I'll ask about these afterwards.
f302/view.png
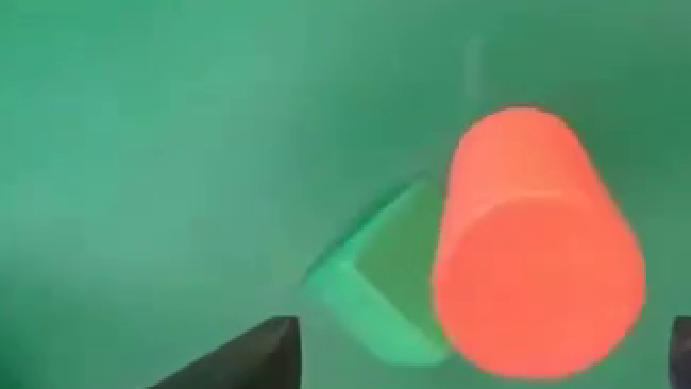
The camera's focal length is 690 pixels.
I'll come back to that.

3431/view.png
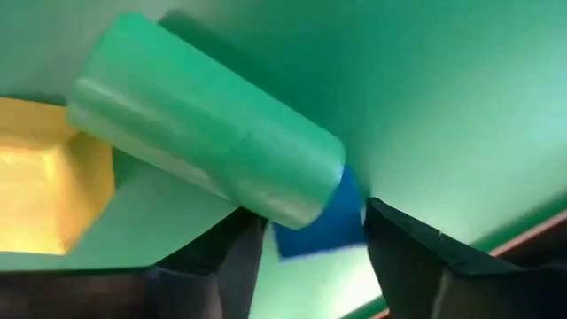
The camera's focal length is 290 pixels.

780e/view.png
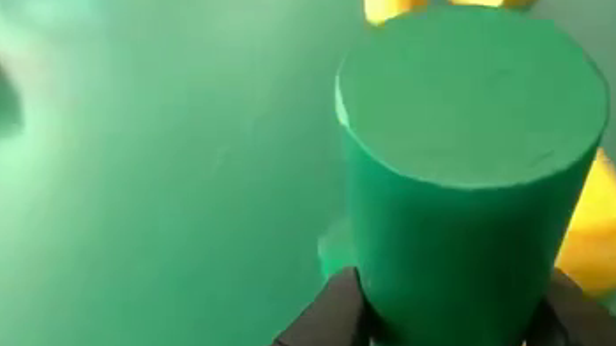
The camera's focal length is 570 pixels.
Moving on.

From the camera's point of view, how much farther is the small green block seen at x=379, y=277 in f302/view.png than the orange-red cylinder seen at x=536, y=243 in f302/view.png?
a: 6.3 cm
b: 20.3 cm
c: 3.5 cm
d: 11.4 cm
a

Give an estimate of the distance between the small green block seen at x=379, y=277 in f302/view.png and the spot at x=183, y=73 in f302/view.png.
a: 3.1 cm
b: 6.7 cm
b

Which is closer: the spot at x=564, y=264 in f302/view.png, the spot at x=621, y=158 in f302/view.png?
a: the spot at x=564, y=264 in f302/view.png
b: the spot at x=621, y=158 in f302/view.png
a

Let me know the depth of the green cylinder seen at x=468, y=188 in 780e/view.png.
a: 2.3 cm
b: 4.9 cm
b

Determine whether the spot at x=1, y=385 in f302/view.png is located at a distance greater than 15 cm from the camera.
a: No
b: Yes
b

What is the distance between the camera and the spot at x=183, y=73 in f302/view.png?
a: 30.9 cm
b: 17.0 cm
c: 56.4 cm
b

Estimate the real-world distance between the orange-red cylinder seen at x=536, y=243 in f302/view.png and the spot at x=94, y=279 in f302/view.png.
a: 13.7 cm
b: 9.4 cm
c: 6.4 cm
a

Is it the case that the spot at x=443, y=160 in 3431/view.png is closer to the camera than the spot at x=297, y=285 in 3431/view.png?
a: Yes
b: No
a

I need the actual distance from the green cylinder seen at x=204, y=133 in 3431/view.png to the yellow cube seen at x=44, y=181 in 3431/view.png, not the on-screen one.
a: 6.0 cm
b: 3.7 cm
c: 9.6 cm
b

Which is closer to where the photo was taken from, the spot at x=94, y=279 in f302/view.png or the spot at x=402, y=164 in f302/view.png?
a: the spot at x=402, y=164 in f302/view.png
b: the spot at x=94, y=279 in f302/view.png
a

